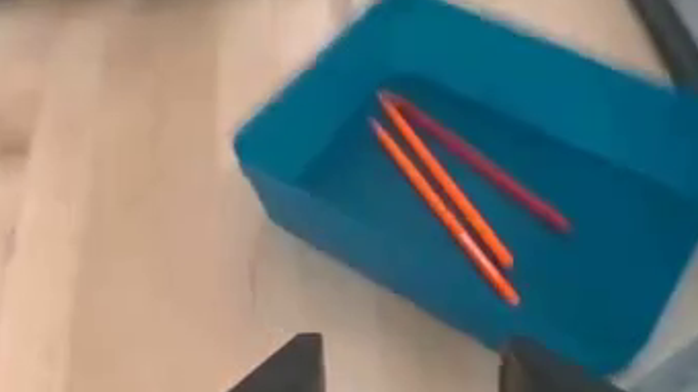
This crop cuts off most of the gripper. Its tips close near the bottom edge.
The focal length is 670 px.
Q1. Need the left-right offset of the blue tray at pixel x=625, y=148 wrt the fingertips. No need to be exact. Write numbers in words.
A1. Right by seventeen centimetres

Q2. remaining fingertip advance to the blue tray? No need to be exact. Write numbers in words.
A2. Thirty-five centimetres

